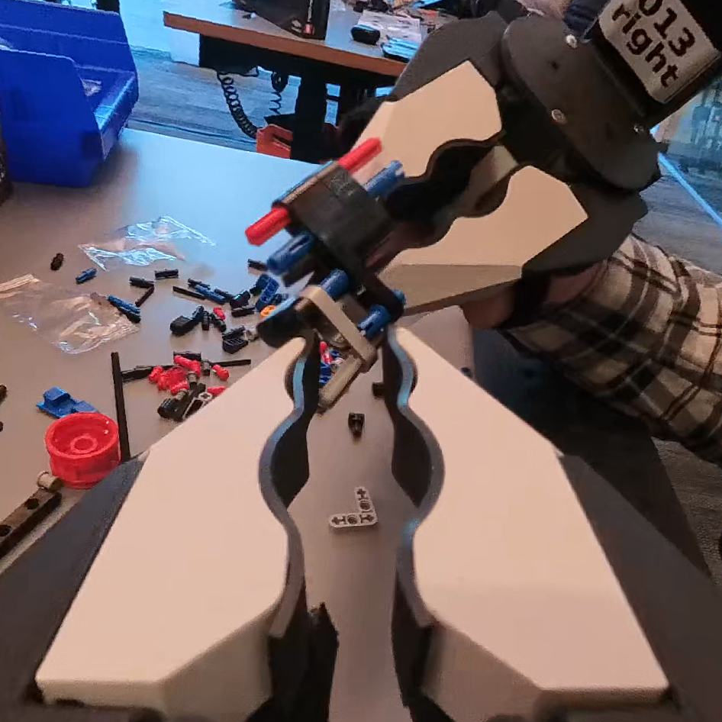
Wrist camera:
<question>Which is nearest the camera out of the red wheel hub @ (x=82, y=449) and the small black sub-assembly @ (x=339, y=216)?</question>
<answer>the small black sub-assembly</answer>
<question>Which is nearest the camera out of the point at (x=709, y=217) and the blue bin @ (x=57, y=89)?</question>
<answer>the blue bin @ (x=57, y=89)</answer>
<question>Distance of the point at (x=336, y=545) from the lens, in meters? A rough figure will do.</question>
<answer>0.27 m</answer>
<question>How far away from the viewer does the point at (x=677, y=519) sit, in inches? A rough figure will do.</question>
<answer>12 in</answer>
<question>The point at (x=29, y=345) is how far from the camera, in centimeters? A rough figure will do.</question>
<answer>35 cm</answer>
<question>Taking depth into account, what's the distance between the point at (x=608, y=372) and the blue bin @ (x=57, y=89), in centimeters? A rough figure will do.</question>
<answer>44 cm</answer>
